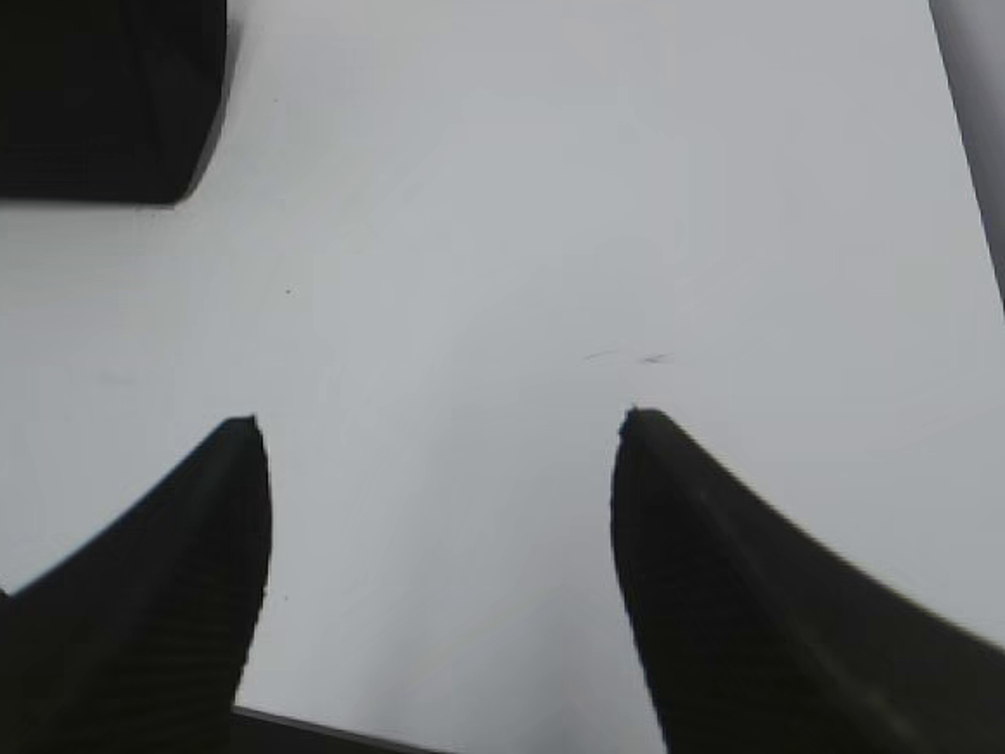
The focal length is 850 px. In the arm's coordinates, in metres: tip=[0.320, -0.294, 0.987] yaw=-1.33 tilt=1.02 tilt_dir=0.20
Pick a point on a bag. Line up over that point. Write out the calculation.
Bag: at (80, 92)
Going straight down, the gripper lands at: (401, 718)
Gap right in the image: about -0.141 m
Gap up in the image: about 0.238 m
Image right, in the arm's axes = (cos(yaw), sin(yaw)) = (cos(-1.33), sin(-1.33)) = (0.238, -0.971)
Image up, in the arm's axes = (-sin(yaw), cos(yaw)) = (0.971, 0.238)
Move = gap right * image right + gap up * image up = -0.141 * (0.238, -0.971) + 0.238 * (0.971, 0.238) = (0.198, 0.194) m
New position = tip + move = (0.320, -0.294) + (0.198, 0.194) = (0.518, -0.100) m
Length of the move = sqrt(0.198^2 + 0.194^2) = 0.277 m
Already lined up (within 0.02 m)? 0.277 >= 0.02, so no
